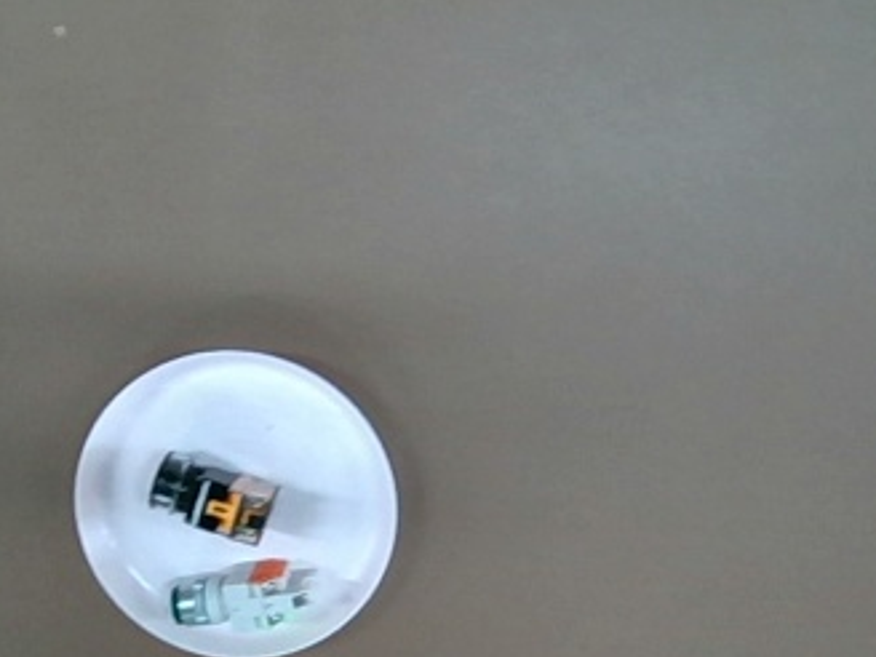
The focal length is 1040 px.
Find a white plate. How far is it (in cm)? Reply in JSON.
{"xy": [247, 409], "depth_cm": 58.7}
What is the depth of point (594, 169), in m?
0.557
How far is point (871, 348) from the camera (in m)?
0.573
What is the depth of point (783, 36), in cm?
53.7
